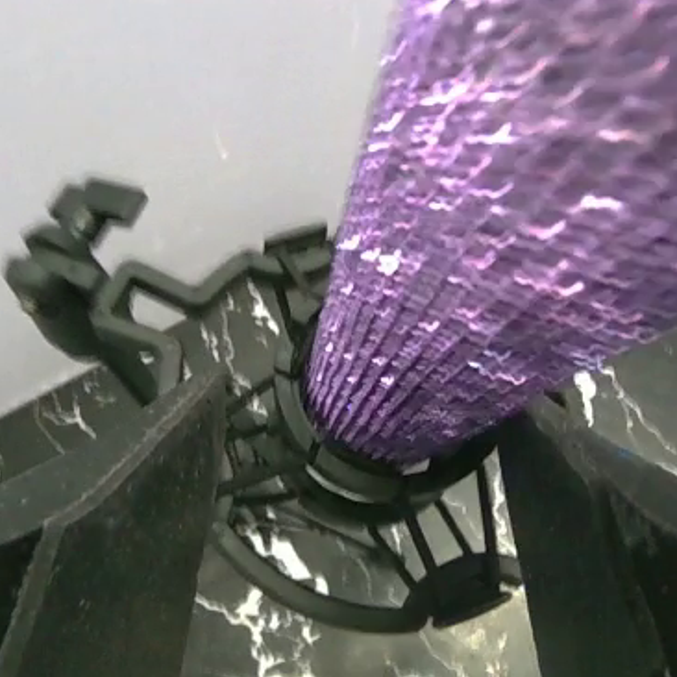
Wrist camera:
Fingertips to the microphone seen at (587, 152): how far?
Options: 154 mm | 97 mm
97 mm
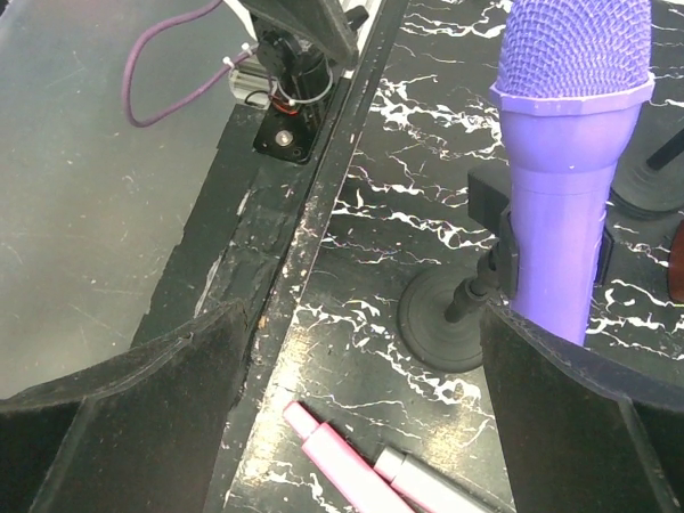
Fingertips to the violet microphone seen at (567, 167): how far?
Options: 115 mm | 82 mm
82 mm
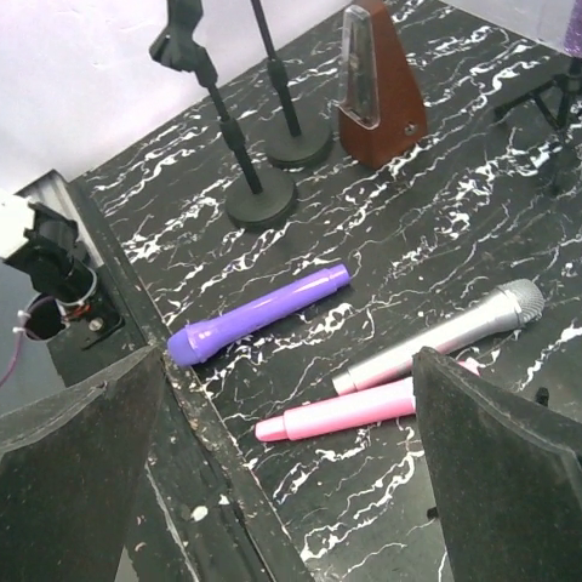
Fingertips to the violet: how far?
Options: 421 mm | 1990 mm | 915 mm
421 mm
